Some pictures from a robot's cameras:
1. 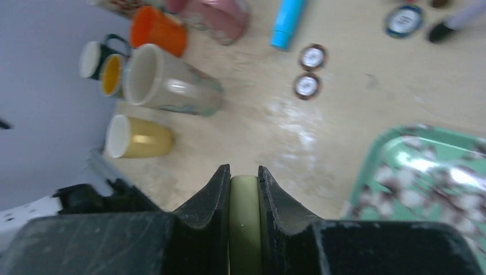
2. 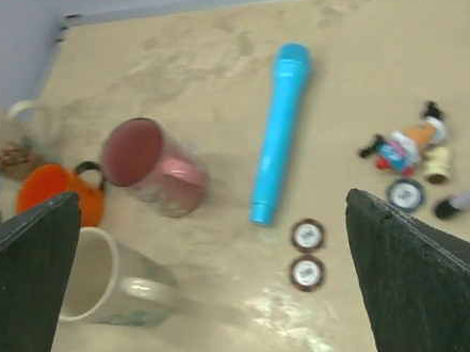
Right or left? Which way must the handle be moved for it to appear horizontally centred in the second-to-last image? right
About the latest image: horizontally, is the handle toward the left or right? left
